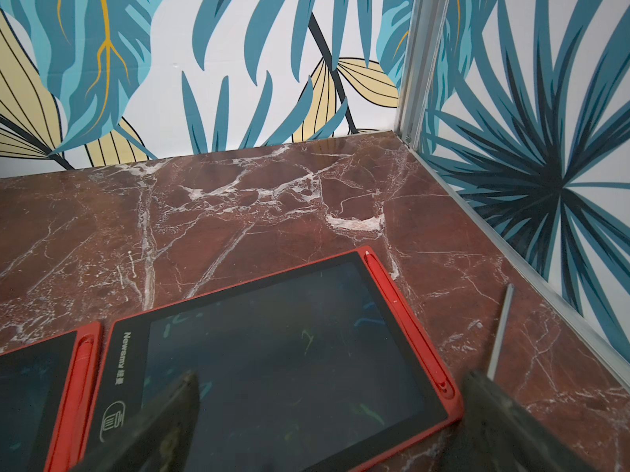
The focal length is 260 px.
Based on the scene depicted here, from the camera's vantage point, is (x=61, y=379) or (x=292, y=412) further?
(x=61, y=379)

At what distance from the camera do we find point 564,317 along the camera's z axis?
20.5 cm

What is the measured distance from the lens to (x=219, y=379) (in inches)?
7.30

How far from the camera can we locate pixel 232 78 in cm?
38.3

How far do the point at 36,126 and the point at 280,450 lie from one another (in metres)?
0.47

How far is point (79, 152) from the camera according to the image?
39.6 cm

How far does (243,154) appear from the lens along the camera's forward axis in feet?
1.31

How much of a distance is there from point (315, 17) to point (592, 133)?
344 millimetres

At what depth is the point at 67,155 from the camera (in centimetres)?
39.4

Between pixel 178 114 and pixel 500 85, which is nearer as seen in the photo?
pixel 500 85

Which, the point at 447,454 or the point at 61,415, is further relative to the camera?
the point at 61,415

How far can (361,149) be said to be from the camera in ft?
1.31

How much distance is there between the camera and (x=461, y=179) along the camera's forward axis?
0.39 meters

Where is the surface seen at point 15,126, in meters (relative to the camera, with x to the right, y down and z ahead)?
(-0.381, -0.131, 0.360)

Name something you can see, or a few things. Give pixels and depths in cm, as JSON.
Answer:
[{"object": "thin grey rod", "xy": [500, 330], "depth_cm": 19.2}, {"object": "red stylus", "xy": [81, 367], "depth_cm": 19.6}]

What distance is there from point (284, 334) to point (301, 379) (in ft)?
0.11

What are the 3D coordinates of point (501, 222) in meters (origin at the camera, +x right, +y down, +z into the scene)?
(0.241, -0.017, 0.328)

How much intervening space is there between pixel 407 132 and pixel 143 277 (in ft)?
1.44
